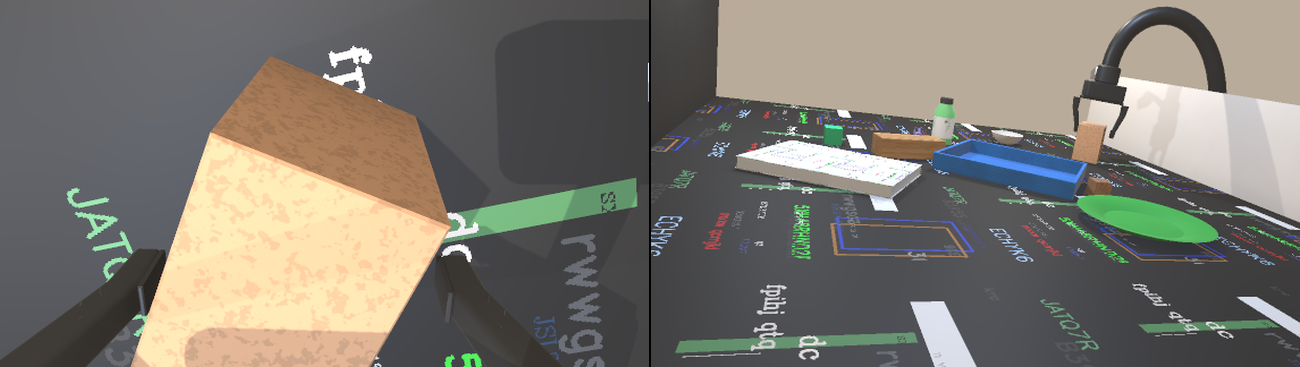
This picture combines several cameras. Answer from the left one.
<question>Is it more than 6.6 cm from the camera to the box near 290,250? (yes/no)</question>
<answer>yes</answer>
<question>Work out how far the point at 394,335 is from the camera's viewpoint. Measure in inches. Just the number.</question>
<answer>10.0</answer>
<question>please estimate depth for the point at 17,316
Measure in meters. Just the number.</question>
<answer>0.262</answer>
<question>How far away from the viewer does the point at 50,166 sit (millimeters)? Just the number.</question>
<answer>226</answer>
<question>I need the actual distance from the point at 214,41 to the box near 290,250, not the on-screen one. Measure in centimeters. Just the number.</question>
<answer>10.4</answer>
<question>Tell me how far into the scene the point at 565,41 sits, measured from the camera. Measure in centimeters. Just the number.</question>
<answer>19.0</answer>
